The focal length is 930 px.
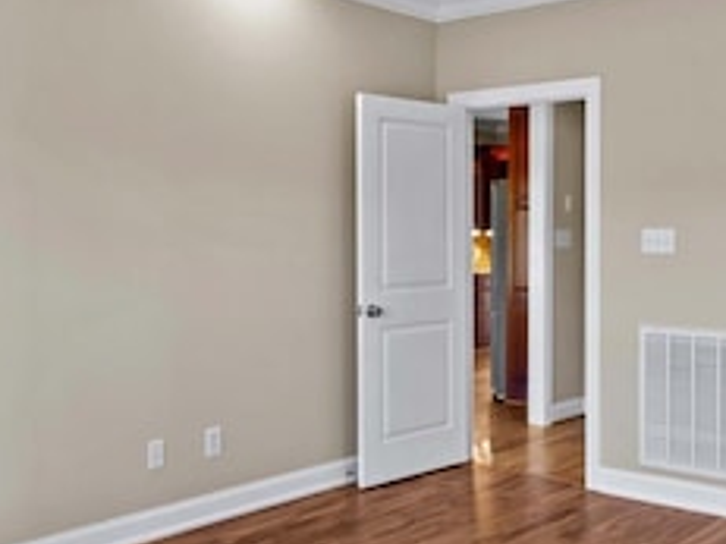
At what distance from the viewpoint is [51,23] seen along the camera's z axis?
12.4ft

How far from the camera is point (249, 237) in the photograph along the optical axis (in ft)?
15.0

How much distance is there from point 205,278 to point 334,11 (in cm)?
164

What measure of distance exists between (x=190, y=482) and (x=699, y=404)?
8.09ft

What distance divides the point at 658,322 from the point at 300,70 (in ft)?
7.35

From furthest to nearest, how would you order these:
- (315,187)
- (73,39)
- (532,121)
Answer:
1. (532,121)
2. (315,187)
3. (73,39)

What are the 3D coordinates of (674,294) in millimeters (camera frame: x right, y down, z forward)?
(1575, 104, 4584)

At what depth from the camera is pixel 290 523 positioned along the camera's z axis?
173 inches

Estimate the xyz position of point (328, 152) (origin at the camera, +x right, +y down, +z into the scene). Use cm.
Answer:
(-17, -64, 492)

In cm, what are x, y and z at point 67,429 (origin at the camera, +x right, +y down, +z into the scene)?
(-120, 64, 391)

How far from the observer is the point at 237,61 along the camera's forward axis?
4.48 metres

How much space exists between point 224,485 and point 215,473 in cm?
8

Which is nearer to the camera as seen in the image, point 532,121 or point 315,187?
point 315,187

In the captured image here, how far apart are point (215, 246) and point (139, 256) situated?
41cm

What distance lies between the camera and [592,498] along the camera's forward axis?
4737 millimetres

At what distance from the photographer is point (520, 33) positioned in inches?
203

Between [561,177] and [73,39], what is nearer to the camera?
[73,39]

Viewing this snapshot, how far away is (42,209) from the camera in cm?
379

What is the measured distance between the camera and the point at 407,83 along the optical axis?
5.36 m

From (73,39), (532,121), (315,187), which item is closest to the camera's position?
(73,39)

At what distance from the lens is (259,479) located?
463 centimetres

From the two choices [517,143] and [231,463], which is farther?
[517,143]

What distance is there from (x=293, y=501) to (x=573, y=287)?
2775 mm
